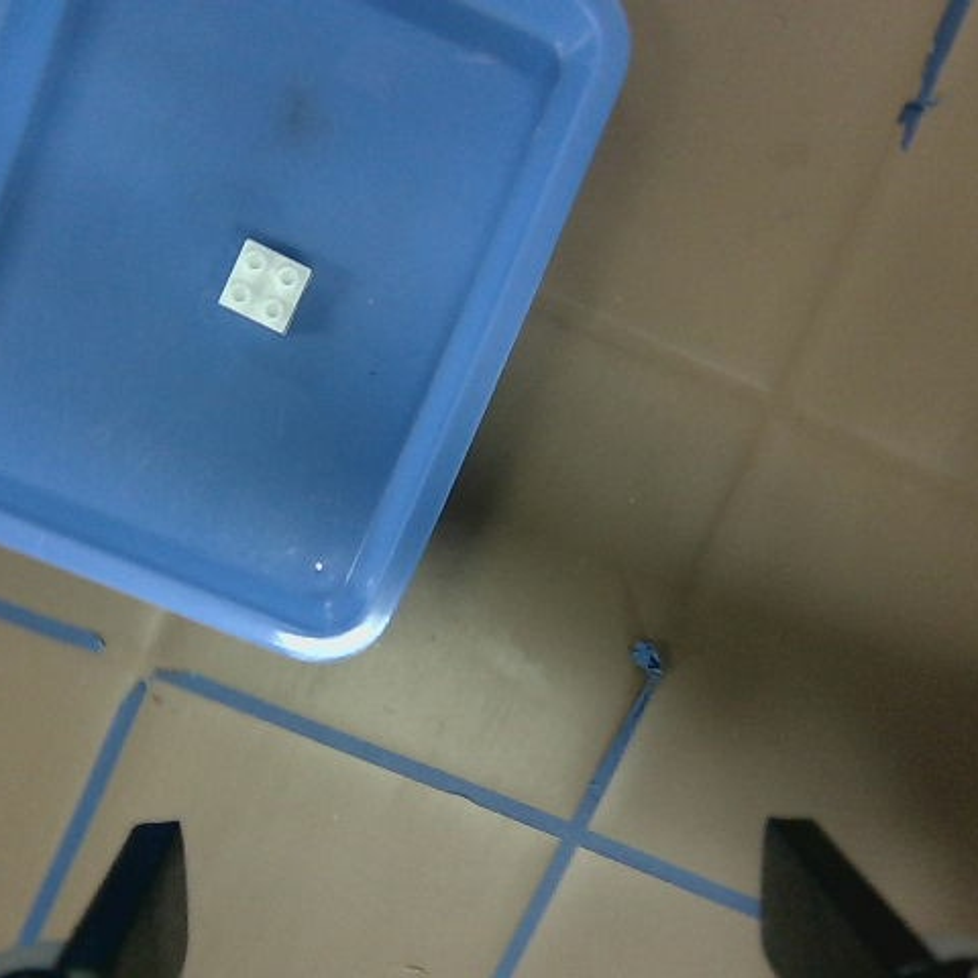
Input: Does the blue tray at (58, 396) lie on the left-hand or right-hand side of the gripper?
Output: left
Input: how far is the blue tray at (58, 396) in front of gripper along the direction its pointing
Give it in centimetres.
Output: approx. 29.7 cm
